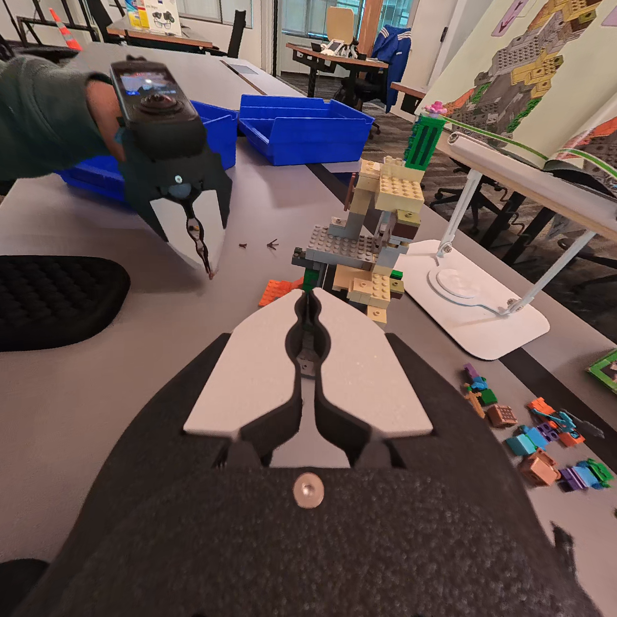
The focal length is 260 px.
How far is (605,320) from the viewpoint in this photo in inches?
58.72

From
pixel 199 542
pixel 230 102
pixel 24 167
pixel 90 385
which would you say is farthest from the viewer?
pixel 230 102

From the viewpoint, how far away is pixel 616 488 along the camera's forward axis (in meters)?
0.227

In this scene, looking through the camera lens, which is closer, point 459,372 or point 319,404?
point 319,404

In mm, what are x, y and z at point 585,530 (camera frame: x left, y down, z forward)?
(-217, 174, 203)

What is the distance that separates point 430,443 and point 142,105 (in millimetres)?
226

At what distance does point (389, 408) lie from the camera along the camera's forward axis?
0.226 ft

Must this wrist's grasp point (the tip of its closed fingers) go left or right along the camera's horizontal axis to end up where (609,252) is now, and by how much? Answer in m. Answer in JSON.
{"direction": "right", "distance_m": 2.436}

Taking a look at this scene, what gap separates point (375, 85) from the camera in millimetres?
3283

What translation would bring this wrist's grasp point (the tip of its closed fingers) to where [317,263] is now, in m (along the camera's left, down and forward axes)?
(-0.010, -0.040, 0.133)

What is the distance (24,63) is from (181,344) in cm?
27.5

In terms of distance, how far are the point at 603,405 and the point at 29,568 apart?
1.648ft

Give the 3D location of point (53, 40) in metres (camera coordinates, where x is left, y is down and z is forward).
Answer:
(4.262, -4.466, 4.321)

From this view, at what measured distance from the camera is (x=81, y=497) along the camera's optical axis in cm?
17.9

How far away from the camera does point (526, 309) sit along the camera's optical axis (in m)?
0.372

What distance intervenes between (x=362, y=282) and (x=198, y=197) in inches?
7.21

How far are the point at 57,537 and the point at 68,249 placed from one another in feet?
1.078

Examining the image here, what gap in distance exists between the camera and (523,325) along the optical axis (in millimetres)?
350

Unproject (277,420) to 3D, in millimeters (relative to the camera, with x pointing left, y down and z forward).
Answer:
(8, 30, 68)

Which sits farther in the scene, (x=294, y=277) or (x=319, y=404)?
(x=294, y=277)

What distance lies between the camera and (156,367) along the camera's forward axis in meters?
0.250

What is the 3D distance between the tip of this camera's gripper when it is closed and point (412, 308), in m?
0.251

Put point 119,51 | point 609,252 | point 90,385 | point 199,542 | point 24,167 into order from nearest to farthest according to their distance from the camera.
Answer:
point 199,542 < point 90,385 < point 24,167 < point 119,51 < point 609,252

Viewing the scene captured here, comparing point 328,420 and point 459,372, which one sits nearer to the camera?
point 328,420

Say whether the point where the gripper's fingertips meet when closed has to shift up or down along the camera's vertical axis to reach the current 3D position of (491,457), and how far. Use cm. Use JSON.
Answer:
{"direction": "down", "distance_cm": 4.2}

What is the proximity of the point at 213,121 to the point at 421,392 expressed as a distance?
58.3 centimetres

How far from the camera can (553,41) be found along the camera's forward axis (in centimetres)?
24.9
